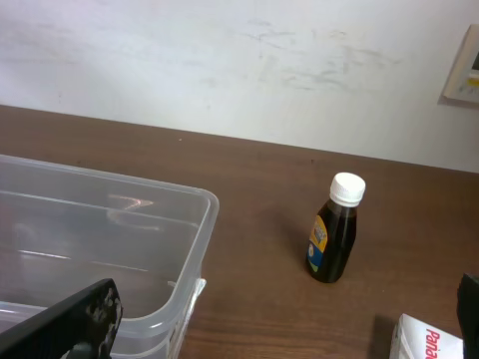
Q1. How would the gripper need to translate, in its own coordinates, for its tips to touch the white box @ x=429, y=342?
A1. 0.122m to the right, 0.155m down, 0.108m forward

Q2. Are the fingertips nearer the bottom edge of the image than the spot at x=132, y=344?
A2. no

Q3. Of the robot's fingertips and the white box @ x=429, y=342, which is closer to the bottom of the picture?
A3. the white box @ x=429, y=342

